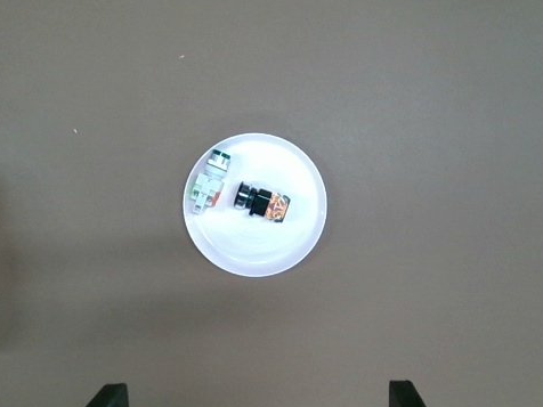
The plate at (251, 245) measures 0.184 m across.
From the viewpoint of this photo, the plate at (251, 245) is 0.587 m away.
